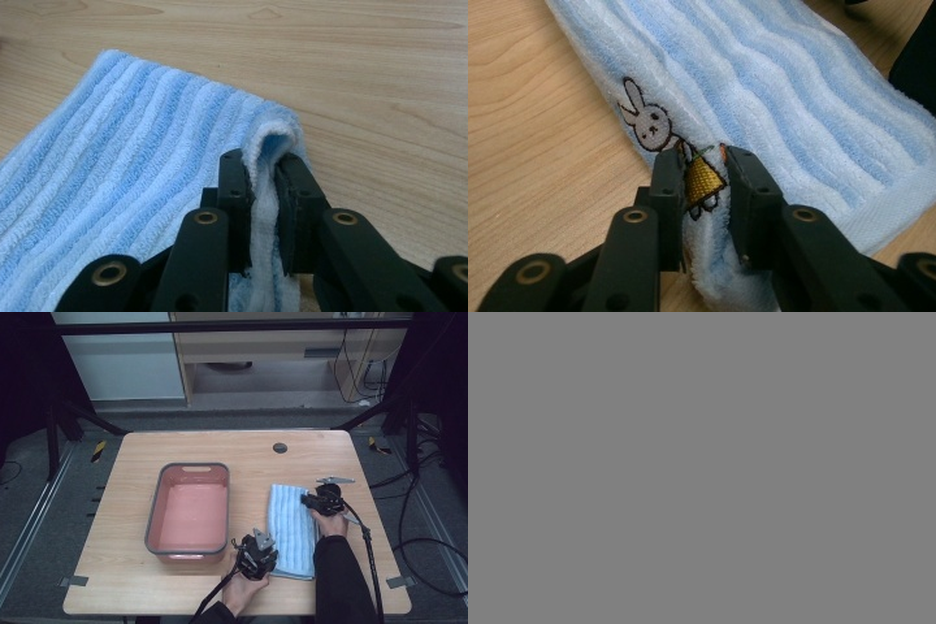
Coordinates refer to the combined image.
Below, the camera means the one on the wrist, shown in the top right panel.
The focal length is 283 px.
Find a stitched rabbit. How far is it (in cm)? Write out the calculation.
Pixel: (647, 122)
Endpoints: (624, 83), (714, 207)
Apparent size = √((714 − 624)² + (207 − 83)²) = 153 px
True size ≈ 5.3 cm
Depth = focal length × true size ÷ apparent size = 283 × 5.3 ÷ 153 = 9.8 cm
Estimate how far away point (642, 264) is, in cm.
5.5
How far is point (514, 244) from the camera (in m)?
0.10
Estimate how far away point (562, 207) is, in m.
0.11
